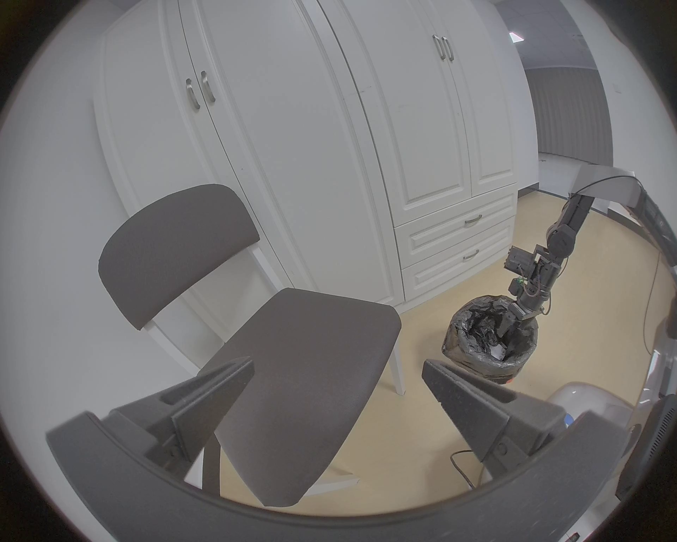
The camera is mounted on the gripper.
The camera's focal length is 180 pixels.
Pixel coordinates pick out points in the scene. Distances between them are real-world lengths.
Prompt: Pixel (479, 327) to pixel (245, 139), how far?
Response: 33.6 inches

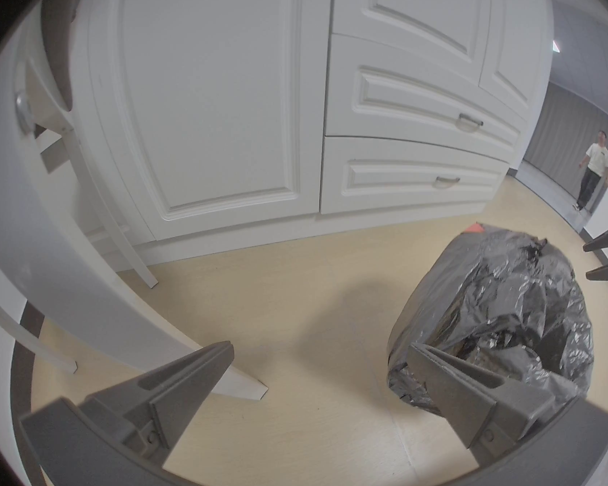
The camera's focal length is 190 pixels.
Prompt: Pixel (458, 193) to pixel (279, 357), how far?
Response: 28.5 inches

